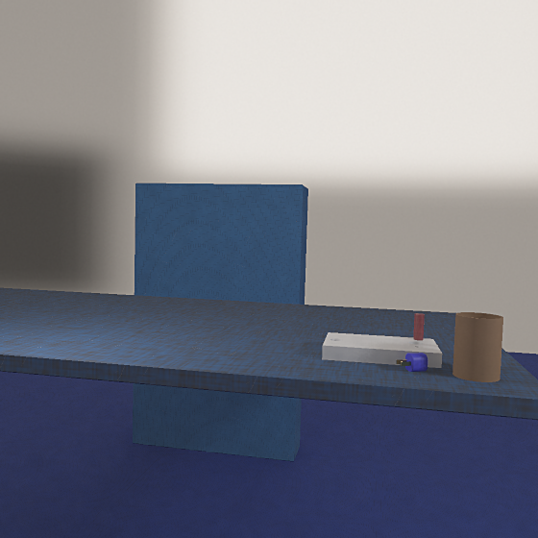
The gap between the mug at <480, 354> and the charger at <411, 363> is 37 millimetres.
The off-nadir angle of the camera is 86°.
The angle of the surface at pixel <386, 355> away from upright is 0°.
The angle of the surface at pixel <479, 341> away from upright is 0°.
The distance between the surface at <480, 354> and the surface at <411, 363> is 99 millimetres.
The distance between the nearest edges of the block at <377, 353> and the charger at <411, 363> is 15 millimetres.
